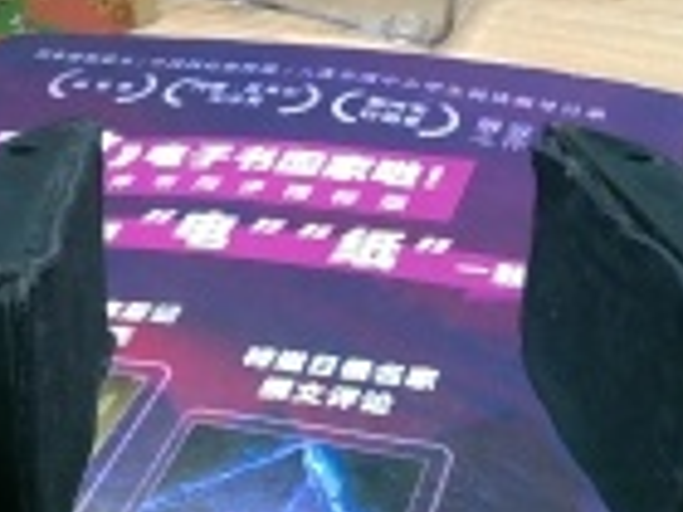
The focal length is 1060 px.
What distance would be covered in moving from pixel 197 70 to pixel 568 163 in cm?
17.9

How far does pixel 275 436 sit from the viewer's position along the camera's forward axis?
16.7 cm

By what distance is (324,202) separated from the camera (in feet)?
0.705

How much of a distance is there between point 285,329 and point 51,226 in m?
0.106

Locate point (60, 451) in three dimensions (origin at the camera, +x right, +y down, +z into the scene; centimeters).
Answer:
(-2.2, 1.5, 8.1)

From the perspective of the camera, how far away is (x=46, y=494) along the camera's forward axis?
0.078 metres

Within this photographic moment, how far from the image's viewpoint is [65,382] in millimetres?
82

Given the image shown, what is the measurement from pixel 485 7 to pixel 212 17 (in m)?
0.099

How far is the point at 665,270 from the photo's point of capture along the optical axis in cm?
8.1

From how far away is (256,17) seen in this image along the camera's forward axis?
14.92 inches

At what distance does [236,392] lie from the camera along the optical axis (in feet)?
0.569

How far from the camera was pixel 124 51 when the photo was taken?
0.907 feet

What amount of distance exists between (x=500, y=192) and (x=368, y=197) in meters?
0.026

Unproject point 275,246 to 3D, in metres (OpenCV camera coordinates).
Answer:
(-0.013, -0.002, 0.204)

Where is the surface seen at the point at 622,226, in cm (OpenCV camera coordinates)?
(2.2, -0.3, 8.8)

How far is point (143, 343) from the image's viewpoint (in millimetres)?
183
